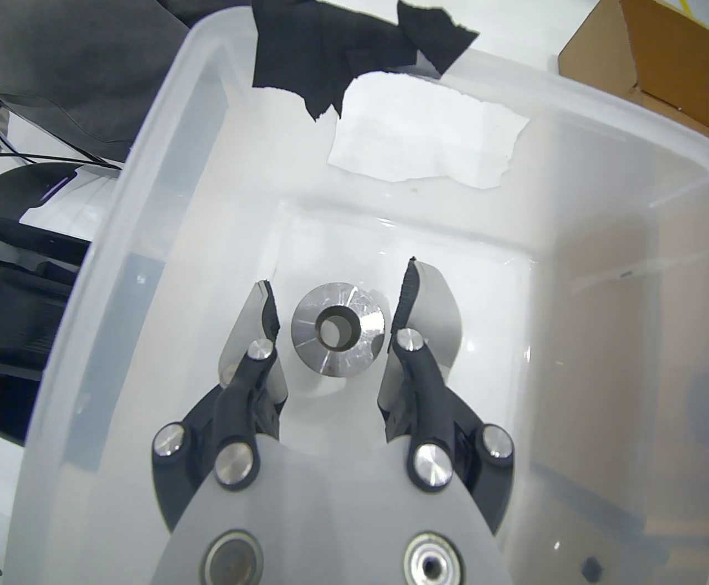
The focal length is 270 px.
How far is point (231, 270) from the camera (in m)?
0.156
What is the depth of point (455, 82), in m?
0.081
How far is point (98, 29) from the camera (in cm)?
25.1
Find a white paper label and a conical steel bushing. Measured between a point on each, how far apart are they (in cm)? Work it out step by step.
White paper label: pixel (426, 138), depth ≈ 10.4 cm
Conical steel bushing: pixel (338, 355), depth ≈ 10.5 cm
Difference across the image ≈ 9.4 cm
Depth difference = 10.5 − 10.4 = 0.1 cm
Total distance = √(difference across the image² + depth difference²) = √(9.4² + 0.1²) = 9.4 cm
